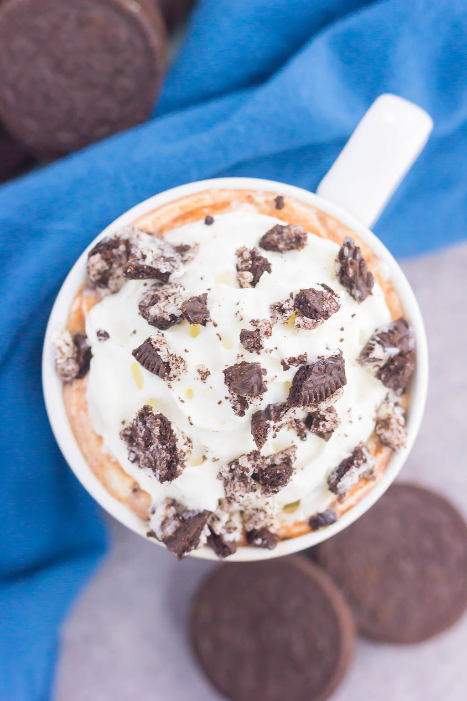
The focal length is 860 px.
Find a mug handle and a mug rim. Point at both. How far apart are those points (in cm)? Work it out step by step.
Mug handle: at (376, 158), depth ≈ 20.6 cm
Mug rim: at (56, 382), depth ≈ 20.8 cm
Difference in the image plane ≈ 9.5 cm
Depth difference = 20.8 − 20.6 = 0.2 cm
Distance = √(difference in the image plane² + depth difference²) = √(9.5² + 0.2²) = 9.5 cm
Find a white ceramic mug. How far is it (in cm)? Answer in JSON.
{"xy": [343, 203], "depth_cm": 21.1}
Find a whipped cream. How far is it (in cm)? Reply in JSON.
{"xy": [227, 350], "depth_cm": 18.7}
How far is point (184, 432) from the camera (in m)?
0.193
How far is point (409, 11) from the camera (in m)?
0.251
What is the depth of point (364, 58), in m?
0.257
